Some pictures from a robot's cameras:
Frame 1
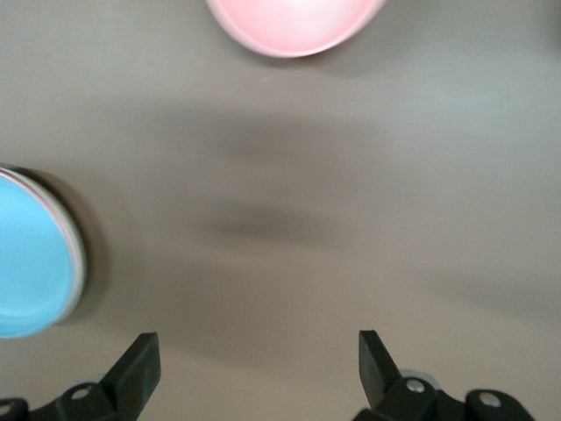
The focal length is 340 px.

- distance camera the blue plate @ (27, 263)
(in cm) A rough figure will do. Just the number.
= 39
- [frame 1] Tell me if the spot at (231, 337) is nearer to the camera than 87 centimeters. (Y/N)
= Y
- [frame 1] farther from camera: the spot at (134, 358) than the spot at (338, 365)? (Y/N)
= N
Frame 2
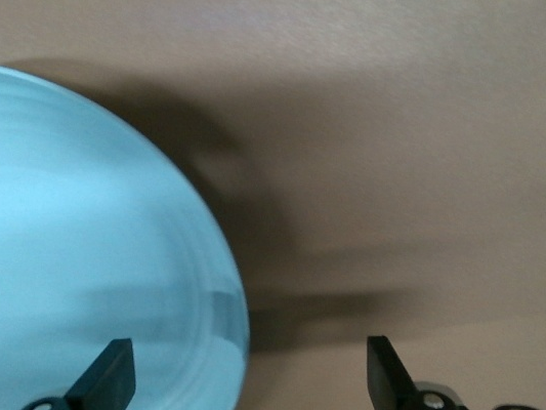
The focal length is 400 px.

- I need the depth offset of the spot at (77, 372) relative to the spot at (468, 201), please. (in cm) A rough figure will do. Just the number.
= 3
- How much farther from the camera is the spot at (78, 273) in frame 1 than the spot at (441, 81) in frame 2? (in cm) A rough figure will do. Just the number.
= 23
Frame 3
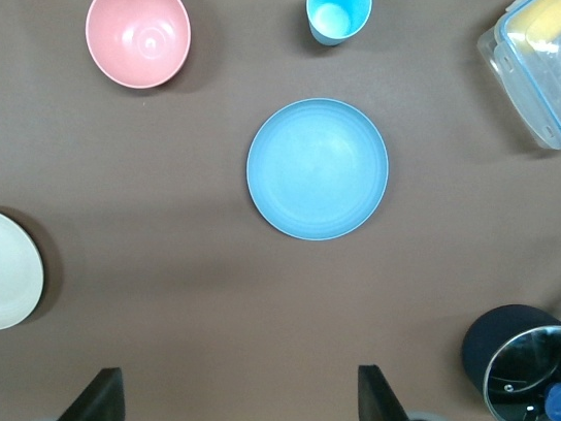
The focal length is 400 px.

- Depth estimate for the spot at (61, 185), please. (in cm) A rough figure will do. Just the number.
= 60
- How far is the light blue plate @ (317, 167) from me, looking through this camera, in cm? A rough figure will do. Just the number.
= 59
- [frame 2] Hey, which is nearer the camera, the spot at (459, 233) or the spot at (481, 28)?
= spot at (481, 28)
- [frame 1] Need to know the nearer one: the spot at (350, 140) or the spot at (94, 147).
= spot at (350, 140)
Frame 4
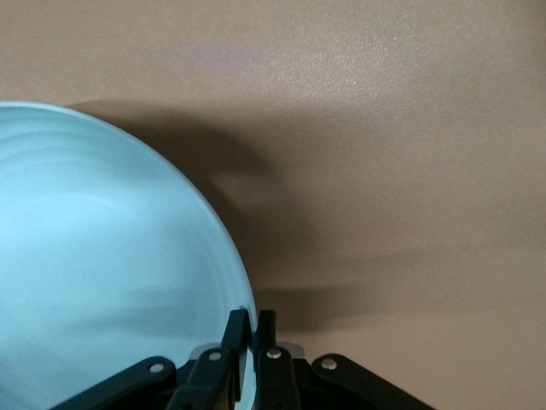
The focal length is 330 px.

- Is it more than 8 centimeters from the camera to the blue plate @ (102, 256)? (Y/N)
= Y
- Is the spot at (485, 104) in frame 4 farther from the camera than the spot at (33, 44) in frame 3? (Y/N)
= N
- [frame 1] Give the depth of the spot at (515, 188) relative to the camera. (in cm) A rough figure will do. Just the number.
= 28
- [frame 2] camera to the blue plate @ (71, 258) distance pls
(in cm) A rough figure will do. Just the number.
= 18
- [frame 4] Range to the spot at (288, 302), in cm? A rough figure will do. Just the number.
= 18
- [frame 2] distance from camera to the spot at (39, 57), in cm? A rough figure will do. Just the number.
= 15
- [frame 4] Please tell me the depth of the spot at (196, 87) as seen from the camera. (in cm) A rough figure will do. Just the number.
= 15
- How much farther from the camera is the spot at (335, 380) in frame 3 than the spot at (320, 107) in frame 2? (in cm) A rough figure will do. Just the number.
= 49
